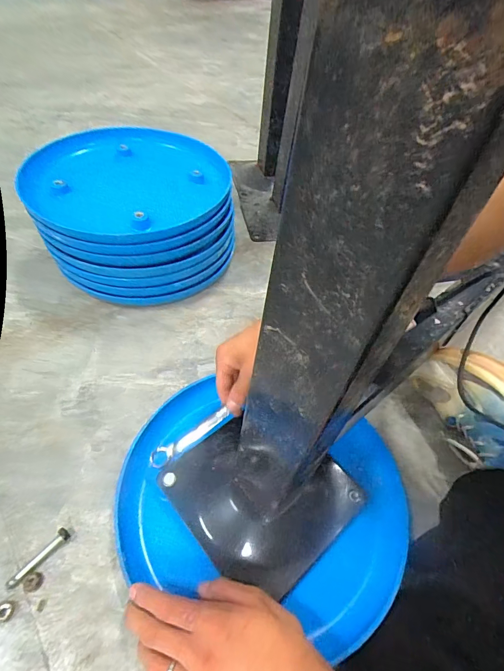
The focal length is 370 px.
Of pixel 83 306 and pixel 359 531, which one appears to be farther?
pixel 83 306

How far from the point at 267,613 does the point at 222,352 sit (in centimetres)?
22.9

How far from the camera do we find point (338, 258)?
0.454 ft

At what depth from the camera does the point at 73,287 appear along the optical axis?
577 millimetres

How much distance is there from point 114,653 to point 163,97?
4.201ft

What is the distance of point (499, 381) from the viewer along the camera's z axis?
16.11 inches

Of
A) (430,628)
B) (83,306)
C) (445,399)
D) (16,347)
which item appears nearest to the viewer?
(430,628)

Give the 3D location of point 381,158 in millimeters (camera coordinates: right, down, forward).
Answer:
(38, -52, 108)

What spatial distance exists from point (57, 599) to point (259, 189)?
756mm

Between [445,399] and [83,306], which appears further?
[83,306]

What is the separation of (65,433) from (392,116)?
17.90 inches

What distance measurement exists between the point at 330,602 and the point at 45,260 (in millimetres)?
625

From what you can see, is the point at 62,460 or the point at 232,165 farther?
the point at 232,165

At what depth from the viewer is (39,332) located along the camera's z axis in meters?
0.524

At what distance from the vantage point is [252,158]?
0.907m

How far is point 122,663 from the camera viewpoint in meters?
0.313

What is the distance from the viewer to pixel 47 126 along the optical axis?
36.99 inches

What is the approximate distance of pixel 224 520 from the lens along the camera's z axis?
0.366 m

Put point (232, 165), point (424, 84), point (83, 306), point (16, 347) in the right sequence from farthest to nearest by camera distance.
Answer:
point (232, 165) → point (83, 306) → point (16, 347) → point (424, 84)

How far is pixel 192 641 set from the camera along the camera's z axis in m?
0.280

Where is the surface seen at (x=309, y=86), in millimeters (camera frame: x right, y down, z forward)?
(18, -78, 114)

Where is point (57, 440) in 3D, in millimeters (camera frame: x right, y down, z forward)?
(-225, 122, 426)

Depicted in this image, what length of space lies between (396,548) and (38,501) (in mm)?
368
